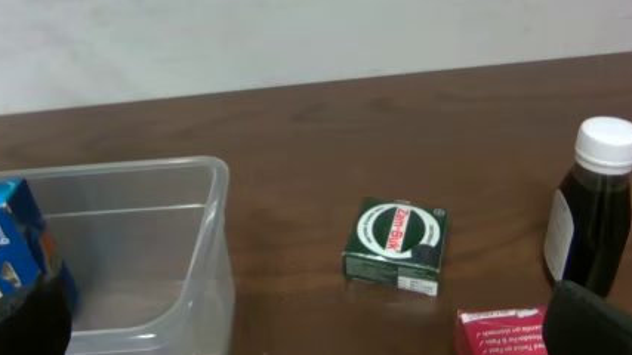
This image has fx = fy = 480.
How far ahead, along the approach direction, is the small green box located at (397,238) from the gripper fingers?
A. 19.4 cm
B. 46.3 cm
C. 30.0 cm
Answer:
A
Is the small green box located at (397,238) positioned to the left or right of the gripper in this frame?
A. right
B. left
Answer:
A
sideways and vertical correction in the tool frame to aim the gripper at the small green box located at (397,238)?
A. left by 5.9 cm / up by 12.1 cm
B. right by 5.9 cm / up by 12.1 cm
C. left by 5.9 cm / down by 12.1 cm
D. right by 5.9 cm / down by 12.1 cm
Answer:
D
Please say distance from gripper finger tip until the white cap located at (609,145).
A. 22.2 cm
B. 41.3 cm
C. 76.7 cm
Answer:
A
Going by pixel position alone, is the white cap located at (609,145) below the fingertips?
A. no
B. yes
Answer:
A
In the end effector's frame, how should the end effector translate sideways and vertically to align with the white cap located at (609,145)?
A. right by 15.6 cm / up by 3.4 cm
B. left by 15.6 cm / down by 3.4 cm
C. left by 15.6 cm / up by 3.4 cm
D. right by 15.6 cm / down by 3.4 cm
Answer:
D
